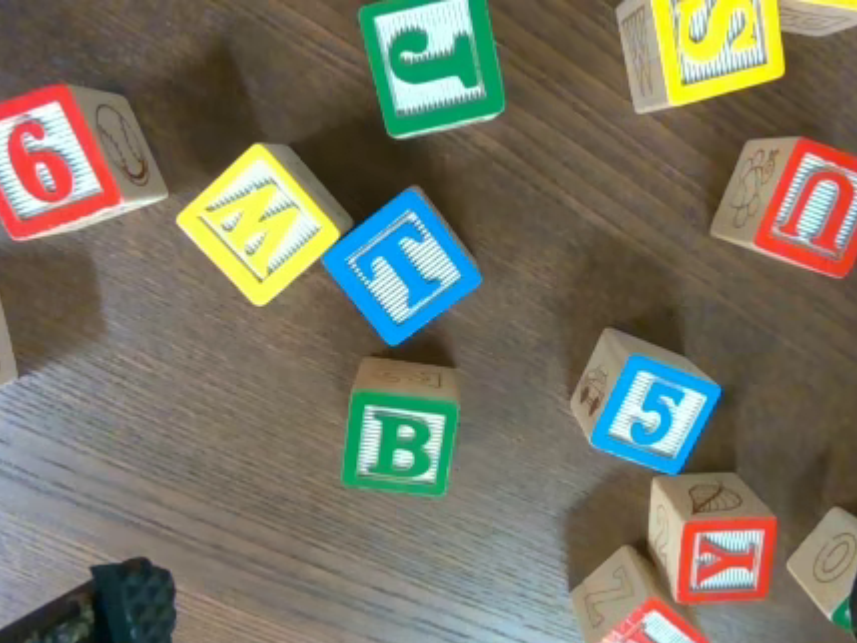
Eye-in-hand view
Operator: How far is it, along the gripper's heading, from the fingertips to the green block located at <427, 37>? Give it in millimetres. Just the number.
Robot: 100
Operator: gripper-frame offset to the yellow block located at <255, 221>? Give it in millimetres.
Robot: left 59 / up 32 / forward 91
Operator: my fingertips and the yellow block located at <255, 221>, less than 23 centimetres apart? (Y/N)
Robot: Y
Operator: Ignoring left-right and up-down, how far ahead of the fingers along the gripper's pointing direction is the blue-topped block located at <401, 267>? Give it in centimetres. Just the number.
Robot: 9
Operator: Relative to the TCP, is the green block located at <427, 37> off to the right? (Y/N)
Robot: N
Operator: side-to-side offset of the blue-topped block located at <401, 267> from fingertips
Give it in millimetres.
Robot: left 23
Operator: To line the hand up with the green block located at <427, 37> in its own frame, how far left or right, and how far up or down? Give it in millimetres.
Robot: left 15 / up 74
